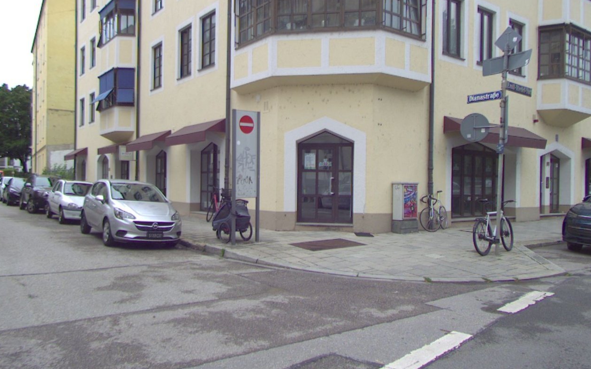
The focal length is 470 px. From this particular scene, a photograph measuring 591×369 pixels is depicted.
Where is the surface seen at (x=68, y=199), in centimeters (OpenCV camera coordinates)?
(-726, 44, 1420)

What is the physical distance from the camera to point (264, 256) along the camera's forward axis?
902cm

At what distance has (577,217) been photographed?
11.2m

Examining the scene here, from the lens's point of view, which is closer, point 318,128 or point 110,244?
point 110,244

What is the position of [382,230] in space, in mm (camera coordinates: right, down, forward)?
(2276, 1173, 12703)

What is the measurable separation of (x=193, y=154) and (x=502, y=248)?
34.8 ft

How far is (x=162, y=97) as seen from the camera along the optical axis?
61.6ft

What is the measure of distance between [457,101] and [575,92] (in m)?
6.35

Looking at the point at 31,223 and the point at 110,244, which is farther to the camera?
the point at 31,223

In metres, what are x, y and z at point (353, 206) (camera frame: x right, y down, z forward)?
(1.54, 0.58, 12.94)

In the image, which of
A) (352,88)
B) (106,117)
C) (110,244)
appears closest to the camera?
(110,244)

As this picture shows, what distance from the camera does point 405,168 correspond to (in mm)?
13327

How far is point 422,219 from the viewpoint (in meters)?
13.7

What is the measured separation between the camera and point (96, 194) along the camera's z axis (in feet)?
36.4

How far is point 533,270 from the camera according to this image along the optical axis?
876 cm

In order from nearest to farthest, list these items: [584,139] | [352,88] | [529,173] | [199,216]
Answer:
[352,88] → [199,216] → [529,173] → [584,139]

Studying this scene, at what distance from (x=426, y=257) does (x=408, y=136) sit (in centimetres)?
472

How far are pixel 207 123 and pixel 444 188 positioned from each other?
7.64m

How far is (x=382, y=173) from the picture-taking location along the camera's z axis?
41.8 feet

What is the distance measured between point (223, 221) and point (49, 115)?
3383 cm

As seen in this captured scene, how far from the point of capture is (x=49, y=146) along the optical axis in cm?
3771

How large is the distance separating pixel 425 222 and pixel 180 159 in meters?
9.04

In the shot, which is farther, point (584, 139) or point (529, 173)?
point (584, 139)
